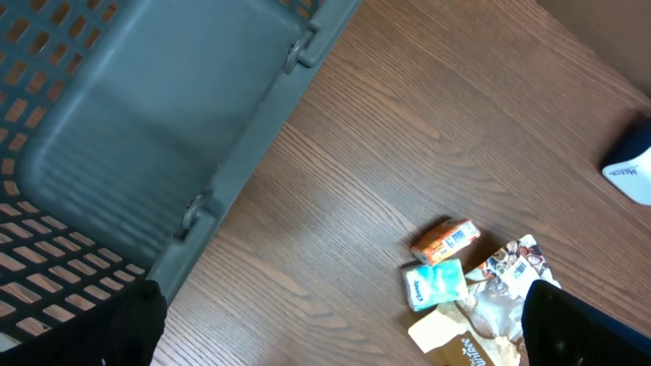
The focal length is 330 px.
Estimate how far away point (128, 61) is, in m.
0.404
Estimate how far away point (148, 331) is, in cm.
8.9
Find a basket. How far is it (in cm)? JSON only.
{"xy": [153, 85], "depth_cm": 40.7}
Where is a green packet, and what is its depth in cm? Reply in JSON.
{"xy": [434, 283], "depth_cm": 42.5}
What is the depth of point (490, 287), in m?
0.429
